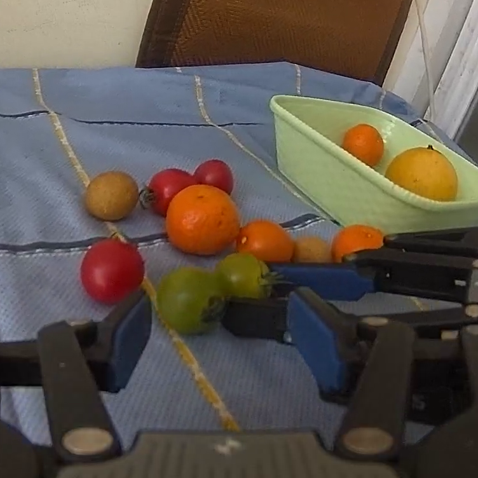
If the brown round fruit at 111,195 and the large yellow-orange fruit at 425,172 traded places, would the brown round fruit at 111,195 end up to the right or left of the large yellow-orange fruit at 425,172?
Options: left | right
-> right
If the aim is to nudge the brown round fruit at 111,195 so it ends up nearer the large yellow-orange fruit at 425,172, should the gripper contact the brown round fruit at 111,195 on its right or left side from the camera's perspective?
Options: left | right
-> left
